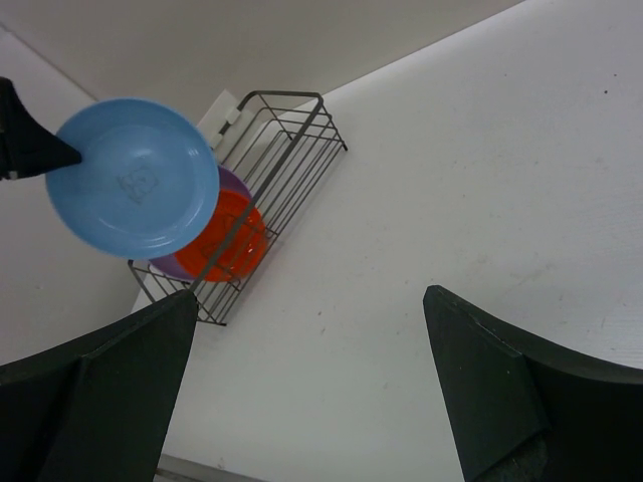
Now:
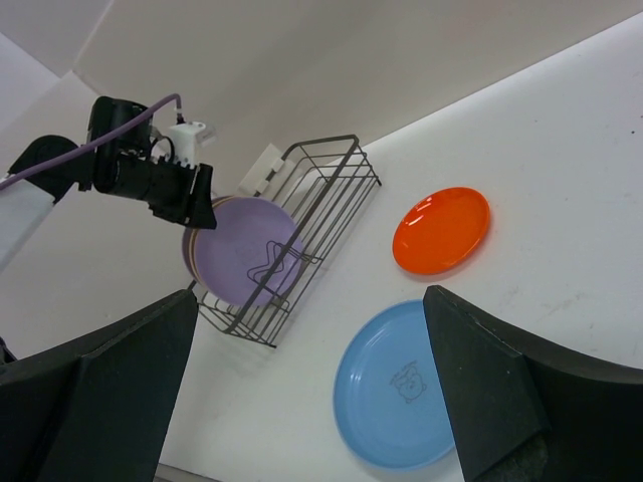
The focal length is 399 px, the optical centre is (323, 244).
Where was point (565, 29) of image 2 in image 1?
out of view
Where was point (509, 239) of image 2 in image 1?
[478, 205]
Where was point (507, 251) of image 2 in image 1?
[476, 218]
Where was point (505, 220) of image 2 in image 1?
[474, 184]
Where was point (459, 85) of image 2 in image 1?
[424, 32]
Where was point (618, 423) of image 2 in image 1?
on the gripper
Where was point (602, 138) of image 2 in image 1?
[574, 97]
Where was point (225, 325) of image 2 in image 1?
hidden
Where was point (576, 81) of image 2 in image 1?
[548, 33]
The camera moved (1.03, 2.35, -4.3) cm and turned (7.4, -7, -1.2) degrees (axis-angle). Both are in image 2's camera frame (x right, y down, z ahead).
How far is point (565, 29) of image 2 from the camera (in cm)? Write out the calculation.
Same point in image 1: out of view, so can't triangulate
Estimated depth: about 60.1 cm
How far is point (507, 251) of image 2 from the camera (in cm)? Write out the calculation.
Same point in image 1: (476, 218)
Lens distortion: small
Corrected for the turn = (476, 218) rotated by (-7.4, 7, 1.2) degrees = (535, 274)
Parallax in x = 535 - 507 = 28 px
Pixels from centre = 535 - 323 = 212 px
Depth = (focal length * move right - pixels from centre * move ahead) / parallax = (399 * 1.03 - 212 * (-4.3)) / 28 = (410.97 - (-911.6)) / 28 = 1322.57 / 28 = 47.2 cm
